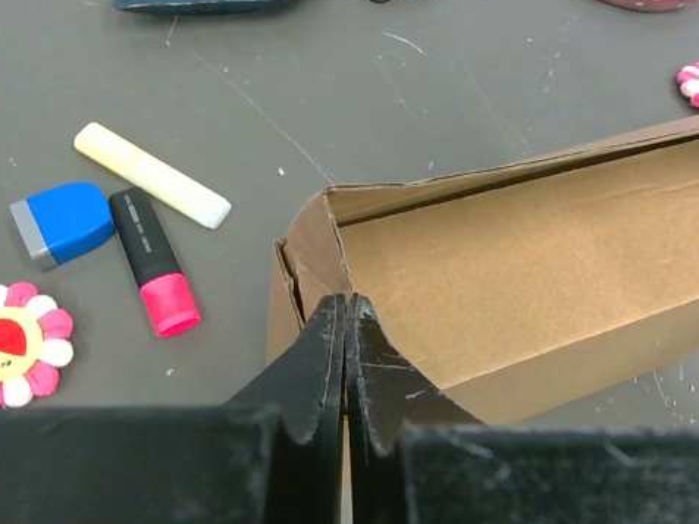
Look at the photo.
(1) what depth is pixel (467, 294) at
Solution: approximately 0.179 m
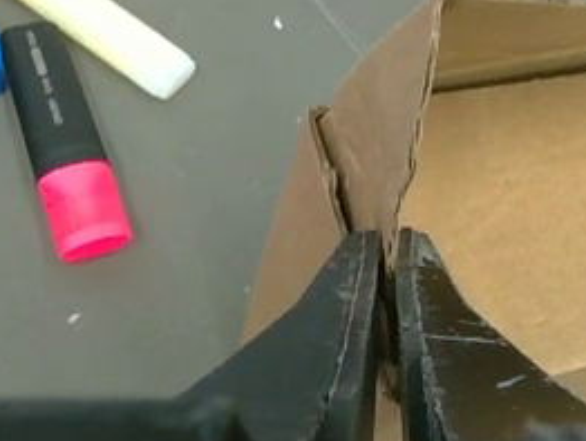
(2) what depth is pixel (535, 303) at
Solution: approximately 0.162 m
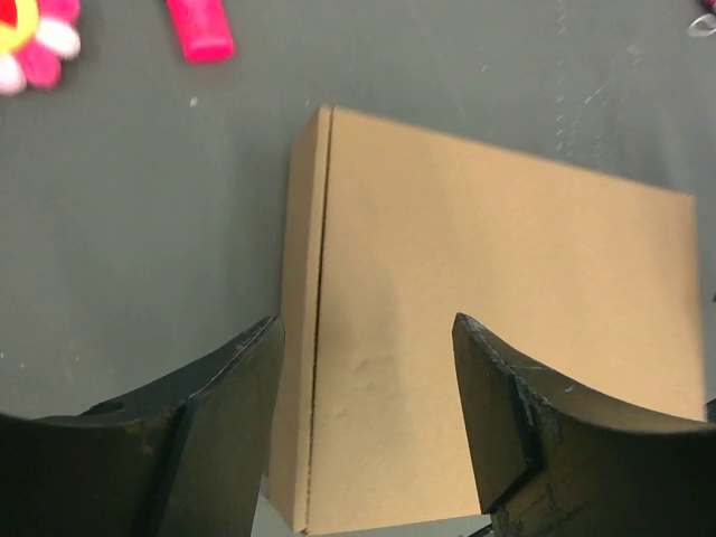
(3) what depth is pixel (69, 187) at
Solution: approximately 0.206 m
